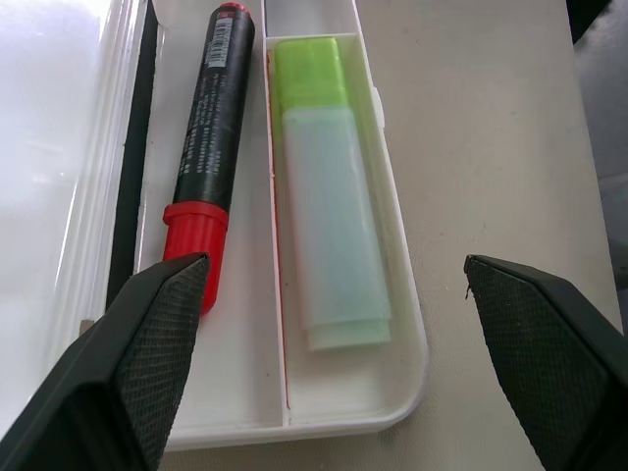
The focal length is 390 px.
The difference in camera distance, pixel (x=432, y=46) minus pixel (x=505, y=330), is 88 millimeters.
The offset in depth of pixel (x=264, y=151) relative to pixel (x=536, y=361) is 72 millimeters.
The z-distance from the camera to pixel (x=385, y=379) is 107 millimeters.
The distance between the lens and pixel (x=420, y=110) is 152 millimeters.
From the viewpoint of this photo, pixel (x=354, y=61) is 148 millimeters away.
Going straight from pixel (x=536, y=361) to pixel (x=432, y=46) covers 145 millimeters.
